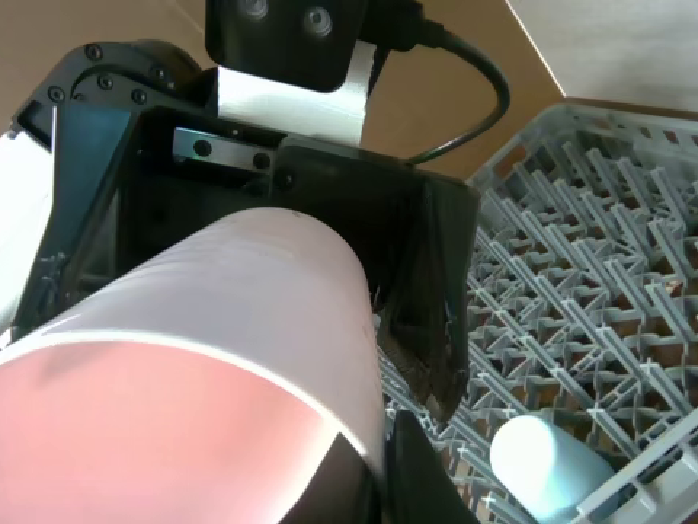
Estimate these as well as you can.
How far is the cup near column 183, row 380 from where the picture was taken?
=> 0.12m
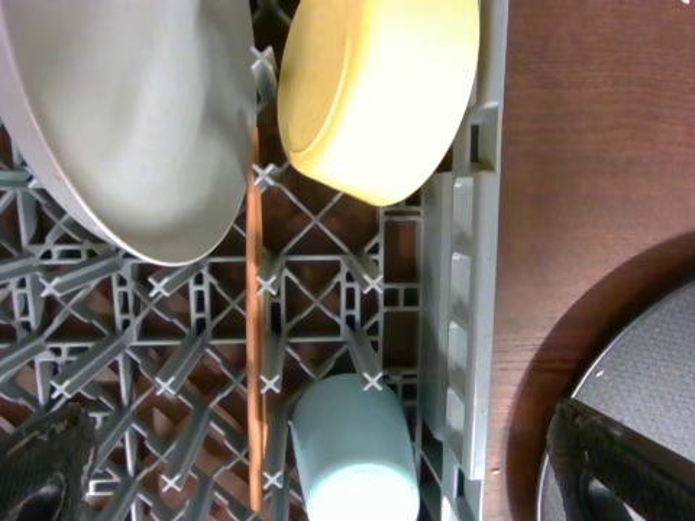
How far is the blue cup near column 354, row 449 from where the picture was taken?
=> 0.24m
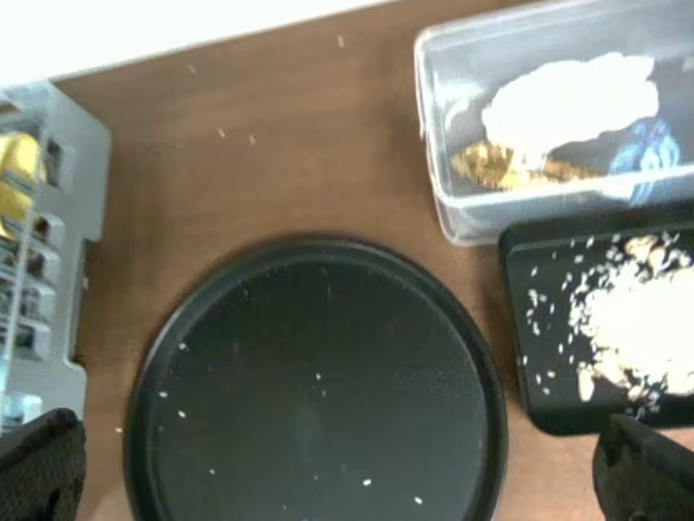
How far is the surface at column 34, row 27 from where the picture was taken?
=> 0.67m
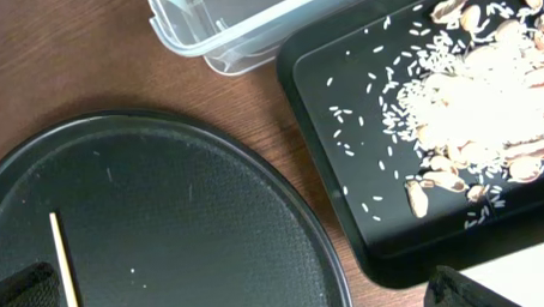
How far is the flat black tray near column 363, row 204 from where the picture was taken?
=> 0.30m
